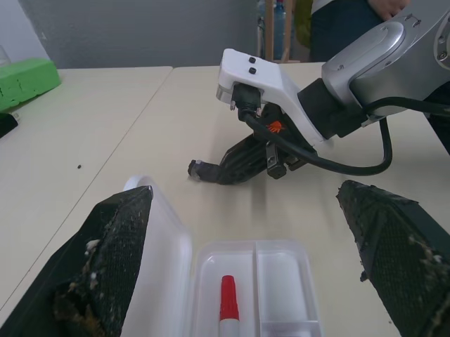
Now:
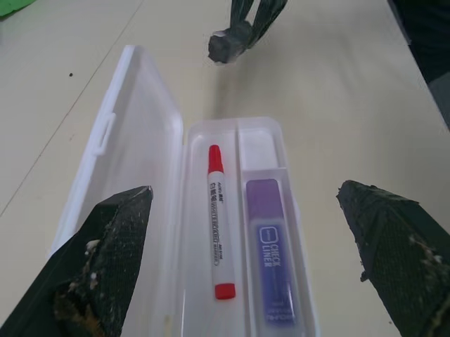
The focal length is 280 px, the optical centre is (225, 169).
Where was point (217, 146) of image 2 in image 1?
[231, 277]
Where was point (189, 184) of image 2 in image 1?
[197, 329]
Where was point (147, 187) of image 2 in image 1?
on the gripper
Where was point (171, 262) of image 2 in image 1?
out of view
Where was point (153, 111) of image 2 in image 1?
[158, 245]
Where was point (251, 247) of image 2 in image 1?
out of view
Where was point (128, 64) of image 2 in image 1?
hidden
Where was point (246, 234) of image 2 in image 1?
out of view
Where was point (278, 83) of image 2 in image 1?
[299, 189]
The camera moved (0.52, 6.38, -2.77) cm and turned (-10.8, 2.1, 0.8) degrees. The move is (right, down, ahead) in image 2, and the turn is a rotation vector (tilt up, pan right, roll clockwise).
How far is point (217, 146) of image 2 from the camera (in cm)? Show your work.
Same point in image 1: (231, 277)
Lens distortion: small
With the camera's turn undone = (231, 277) rotated by (10.8, -2.1, -0.8) degrees = (222, 220)
Disparity in y = 220 - 146 = 74 px
Pixels from centre = 220 - 169 = 51 px
Depth = (focal length * move down - pixels from centre * move ahead) / disparity = (280 * 6.38 - 51 * (-2.77)) / 74 = (1786.4 - (-141.27)) / 74 = 1927.67 / 74 = 26.0 cm
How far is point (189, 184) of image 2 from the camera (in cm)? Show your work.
Same point in image 1: (197, 329)
Lens distortion: small
With the camera's turn undone = (197, 329) rotated by (10.8, -2.1, -0.8) degrees = (191, 266)
Disparity in y = 266 - 184 = 82 px
Pixels from centre = 266 - 169 = 97 px
Depth = (focal length * move down - pixels from centre * move ahead) / disparity = (280 * 6.38 - 97 * (-2.77)) / 82 = (1786.4 - (-268.69)) / 82 = 2055.09 / 82 = 25.1 cm
